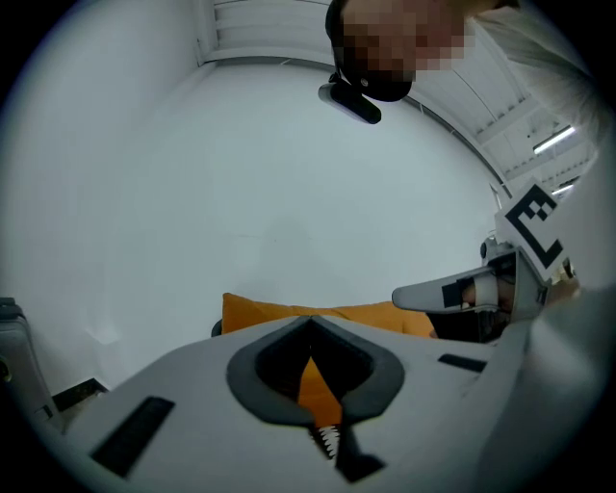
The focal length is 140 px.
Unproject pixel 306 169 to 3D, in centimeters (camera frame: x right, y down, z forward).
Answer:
(0.1, -32.1, 57.2)

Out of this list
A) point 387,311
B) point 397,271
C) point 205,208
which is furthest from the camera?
point 397,271

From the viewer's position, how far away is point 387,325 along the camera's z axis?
0.335 metres

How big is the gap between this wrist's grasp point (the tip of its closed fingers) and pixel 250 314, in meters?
0.243

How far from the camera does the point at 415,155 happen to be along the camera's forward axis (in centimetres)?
76.1

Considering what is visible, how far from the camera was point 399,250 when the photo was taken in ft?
1.970

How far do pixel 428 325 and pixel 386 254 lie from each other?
32.2cm

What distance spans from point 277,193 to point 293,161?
171mm

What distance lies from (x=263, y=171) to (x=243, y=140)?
20.9 cm

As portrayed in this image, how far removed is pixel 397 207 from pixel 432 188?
0.420m

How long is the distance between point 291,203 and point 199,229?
34.5cm

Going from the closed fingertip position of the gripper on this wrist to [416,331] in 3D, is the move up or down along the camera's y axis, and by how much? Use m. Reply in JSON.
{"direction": "down", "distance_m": 0.214}

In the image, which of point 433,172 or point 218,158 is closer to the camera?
point 218,158

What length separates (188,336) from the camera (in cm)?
36.5

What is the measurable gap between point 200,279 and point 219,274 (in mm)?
70

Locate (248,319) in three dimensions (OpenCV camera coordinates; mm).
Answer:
(-122, 156, 280)

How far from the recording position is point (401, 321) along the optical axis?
35.8cm

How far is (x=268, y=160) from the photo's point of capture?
54.4 cm

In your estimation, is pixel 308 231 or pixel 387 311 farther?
pixel 308 231

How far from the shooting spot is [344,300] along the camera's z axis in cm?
51.3

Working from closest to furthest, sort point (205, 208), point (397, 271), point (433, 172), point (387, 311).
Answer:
point (387, 311), point (205, 208), point (397, 271), point (433, 172)

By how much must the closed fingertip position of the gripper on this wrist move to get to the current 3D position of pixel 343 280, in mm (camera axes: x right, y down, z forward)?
(129, 74, 414)

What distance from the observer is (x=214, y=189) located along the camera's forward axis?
1.574 feet

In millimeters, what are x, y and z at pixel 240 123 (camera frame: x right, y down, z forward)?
(-320, -596, 548)

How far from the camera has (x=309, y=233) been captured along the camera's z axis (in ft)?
1.735

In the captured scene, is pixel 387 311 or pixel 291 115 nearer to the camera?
pixel 387 311

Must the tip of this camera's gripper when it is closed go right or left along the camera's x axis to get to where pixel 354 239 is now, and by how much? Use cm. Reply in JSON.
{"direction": "right", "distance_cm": 18.4}
